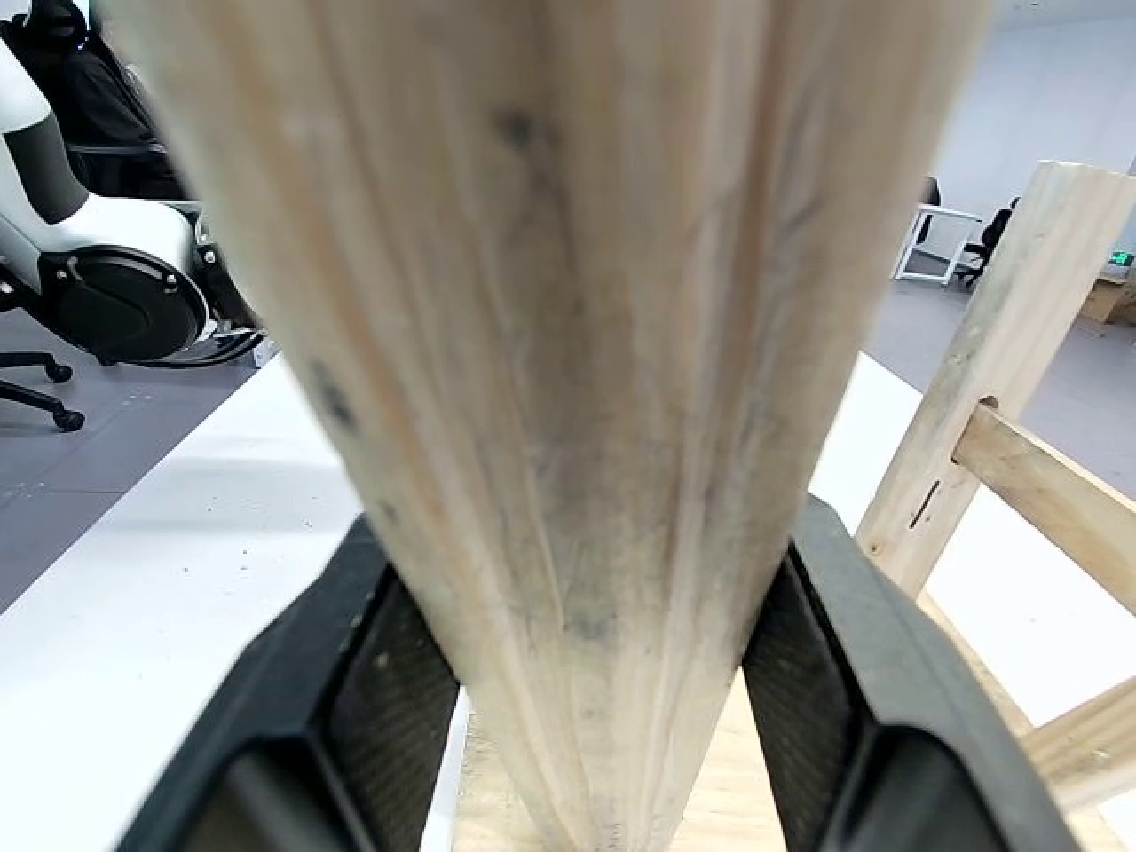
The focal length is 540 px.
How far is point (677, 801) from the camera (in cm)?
9.9
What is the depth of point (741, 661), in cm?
8.1
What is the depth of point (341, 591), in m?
0.063
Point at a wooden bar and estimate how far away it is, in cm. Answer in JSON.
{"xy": [1074, 208], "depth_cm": 17.3}
